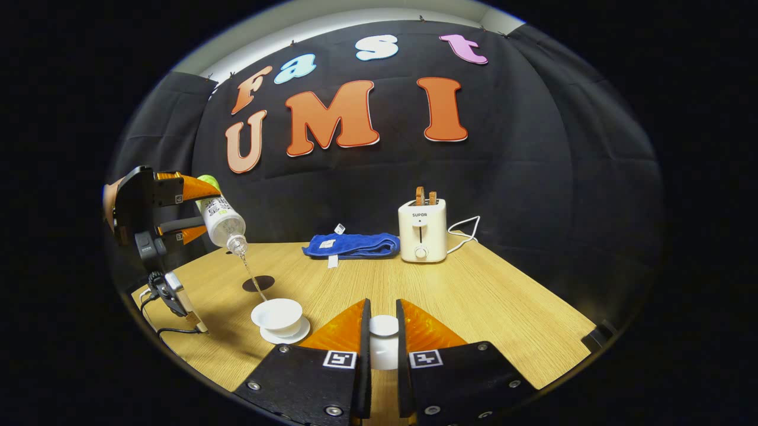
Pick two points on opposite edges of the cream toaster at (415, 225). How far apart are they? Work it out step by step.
True span ≈ 12.1 cm
Edges: (398, 226), (446, 224)
Span in pixels = √((446 − 398)² + (226 − 224)²) = 48 px
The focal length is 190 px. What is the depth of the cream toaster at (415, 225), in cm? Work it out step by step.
Distance from the camera = focal length × true span / span in pixels = 190 × 12.1 / 48 = 47.9 cm
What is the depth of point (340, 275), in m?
0.458
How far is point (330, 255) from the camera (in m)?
0.572
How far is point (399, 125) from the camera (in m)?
0.574
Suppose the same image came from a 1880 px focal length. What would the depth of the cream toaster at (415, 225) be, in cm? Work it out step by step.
Distance from the camera = focal length × true span / span in pixels = 1880 × 12.1 / 48 = 473.9 cm
